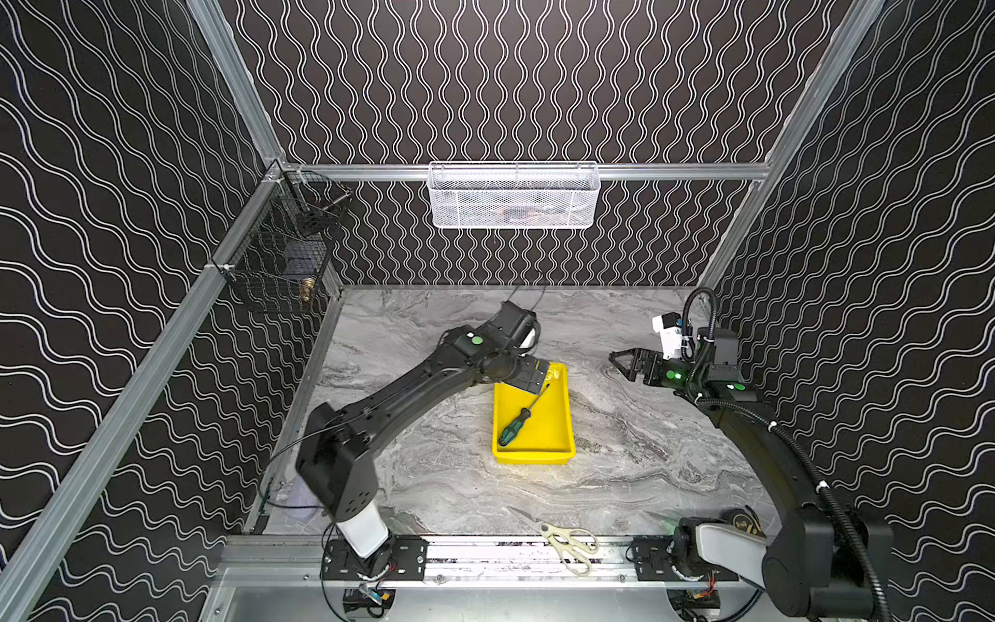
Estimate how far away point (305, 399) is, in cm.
101.6
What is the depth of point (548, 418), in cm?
94.8
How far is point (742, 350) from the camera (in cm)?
108.4
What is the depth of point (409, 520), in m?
0.810
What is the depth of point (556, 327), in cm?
112.5
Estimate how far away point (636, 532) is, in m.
0.797
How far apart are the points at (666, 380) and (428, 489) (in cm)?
54.8
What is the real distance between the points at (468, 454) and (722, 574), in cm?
55.3
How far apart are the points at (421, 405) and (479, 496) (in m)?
0.427
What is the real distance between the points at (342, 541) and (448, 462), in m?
0.256
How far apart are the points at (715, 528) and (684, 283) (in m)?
0.836
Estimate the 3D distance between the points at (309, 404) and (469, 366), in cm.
63.7
